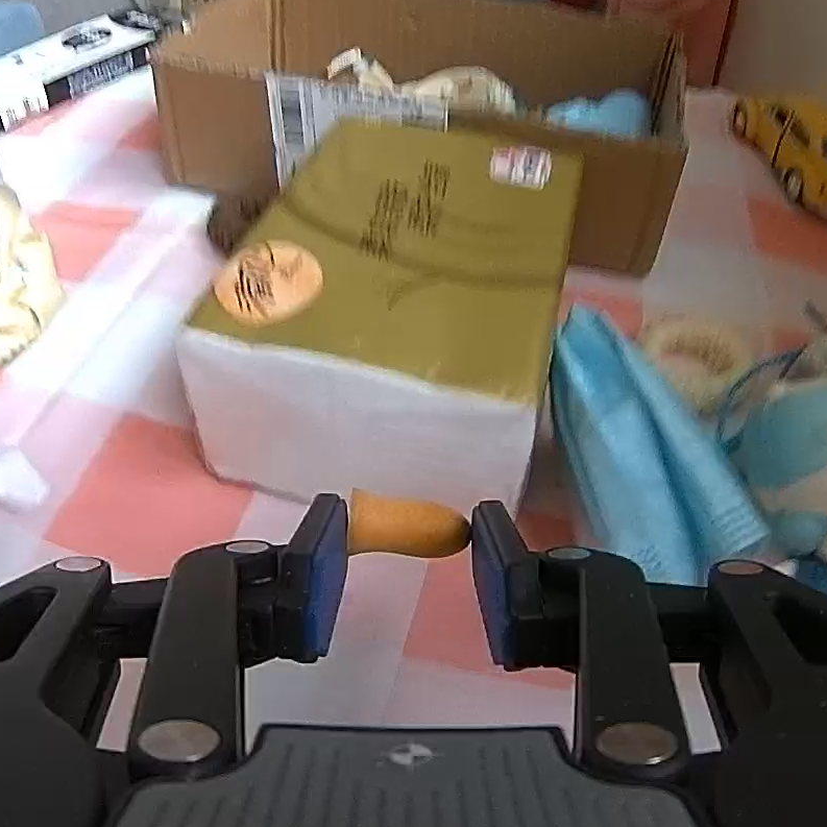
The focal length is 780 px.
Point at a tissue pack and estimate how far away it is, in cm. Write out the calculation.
Position in the image: (396, 290)
Endpoints: (213, 283), (550, 345)
Span in the image = sqrt((550 - 213)**2 + (345 - 283)**2) = 343 px
Real span ~ 9.3 cm
Depth = focal length * real span / span in the image = 780 * 9.3 / 343 = 21.1 cm
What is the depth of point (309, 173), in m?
0.253
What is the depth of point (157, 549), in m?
0.212
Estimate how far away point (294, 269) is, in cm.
21.4
